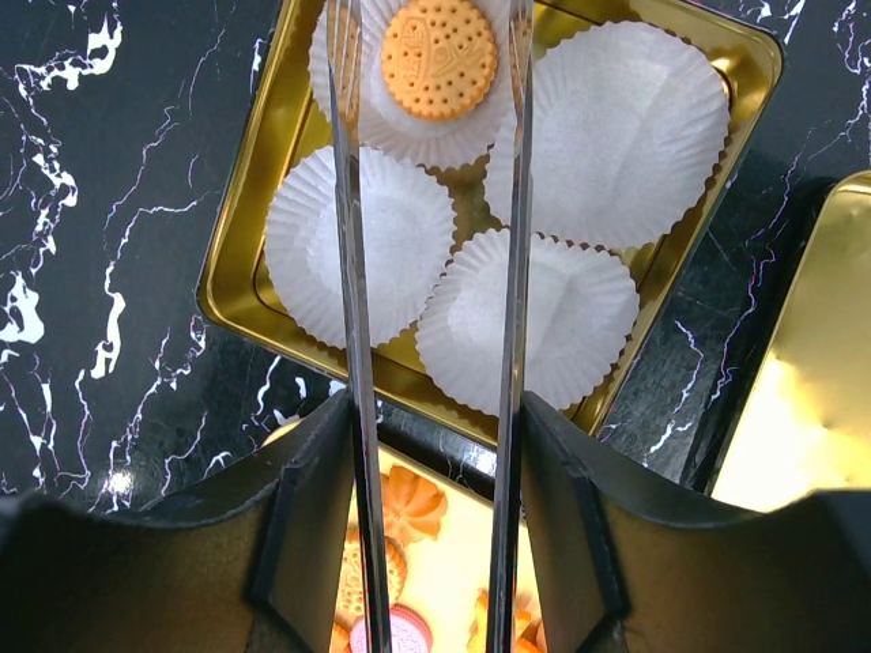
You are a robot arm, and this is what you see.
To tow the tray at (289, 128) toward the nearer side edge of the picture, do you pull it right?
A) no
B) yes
A
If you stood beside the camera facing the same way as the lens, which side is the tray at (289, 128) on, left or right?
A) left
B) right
A
